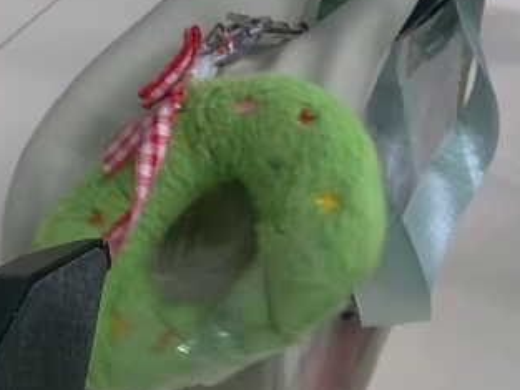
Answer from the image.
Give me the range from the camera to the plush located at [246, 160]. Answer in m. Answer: Roughly 0.13 m
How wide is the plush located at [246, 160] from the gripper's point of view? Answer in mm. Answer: Roughly 45 mm
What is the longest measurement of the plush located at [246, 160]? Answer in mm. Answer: Roughly 65 mm
